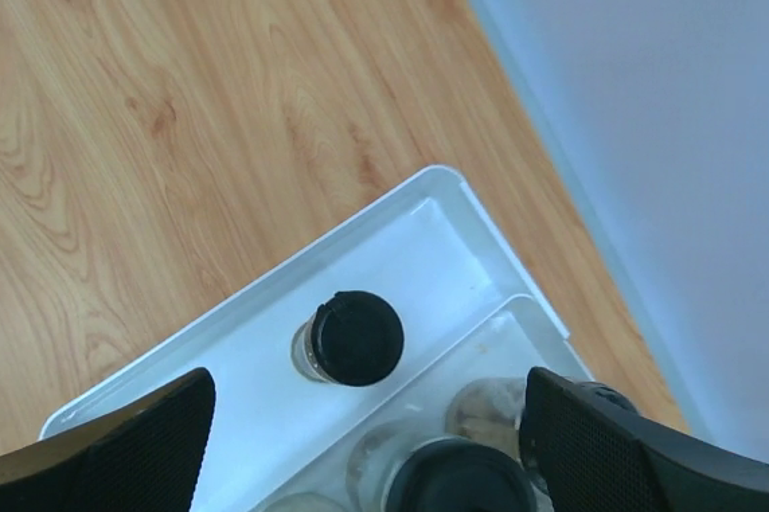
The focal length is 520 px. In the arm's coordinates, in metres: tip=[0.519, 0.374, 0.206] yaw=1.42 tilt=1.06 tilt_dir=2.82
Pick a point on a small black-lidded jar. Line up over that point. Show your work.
Small black-lidded jar: at (348, 344)
Where the gripper would land: (290, 391)
Gap right in the picture ≈ 0.010 m
Gap up in the picture ≈ 0.018 m
Picture right, in the arm's axes = (cos(yaw), sin(yaw)) = (cos(1.42), sin(1.42)) = (0.150, 0.989)
Picture up, in the arm's axes = (-sin(yaw), cos(yaw)) = (-0.989, 0.150)
Move = gap right · picture right + gap up · picture up = 0.010 · (0.150, 0.989) + 0.018 · (-0.989, 0.150) = (-0.016, 0.013) m
Target = tip + move = (0.519, 0.374) + (-0.016, 0.013) = (0.503, 0.387) m
Length of the move = √((-0.016)² + 0.013²) = 0.021 m
Lined up before moving (within 0.02 m)? 0.021 ≥ 0.02, so no
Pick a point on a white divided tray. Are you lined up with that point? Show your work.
White divided tray: at (424, 247)
Where the gripper would land: (290, 391)
Gap right in the picture ≈ 0.086 m
Gap up in the picture ≈ 0.096 m
Picture right, in the arm's axes = (cos(yaw), sin(yaw)) = (cos(1.42), sin(1.42)) = (0.150, 0.989)
Picture up, in the arm's axes = (-sin(yaw), cos(yaw)) = (-0.989, 0.150)
Move = gap right · picture right + gap up · picture up = 0.086 · (0.150, 0.989) + 0.096 · (-0.989, 0.150) = (-0.082, 0.099) m
Target = tip + move = (0.519, 0.374) + (-0.082, 0.099) = (0.437, 0.473) m
Length of the move = √((-0.082)² + 0.099²) = 0.129 m
Lined up (within 0.02 m)? 0.129 ≥ 0.02, so no
